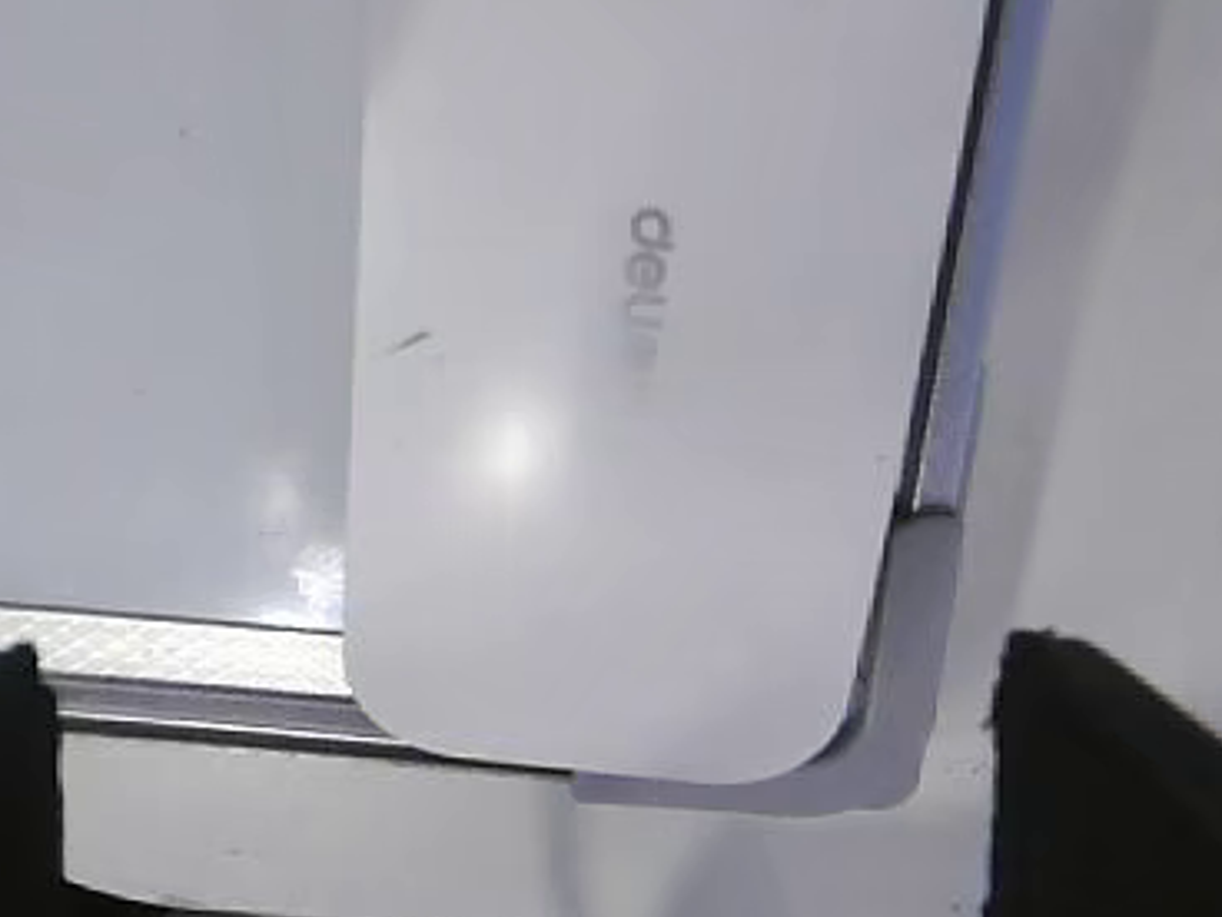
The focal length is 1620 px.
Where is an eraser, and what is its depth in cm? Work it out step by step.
Location: (675, 197)
Edges: (360, 203), (944, 232)
Apparent size = √((944 - 360)² + (232 - 203)²) = 585 px
True size ≈ 6.3 cm
Depth = focal length · true size / apparent size = 1620 · 6.3 / 585 = 17.4 cm
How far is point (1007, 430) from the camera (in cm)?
22.4
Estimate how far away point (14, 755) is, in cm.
10.4
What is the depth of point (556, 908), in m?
0.260
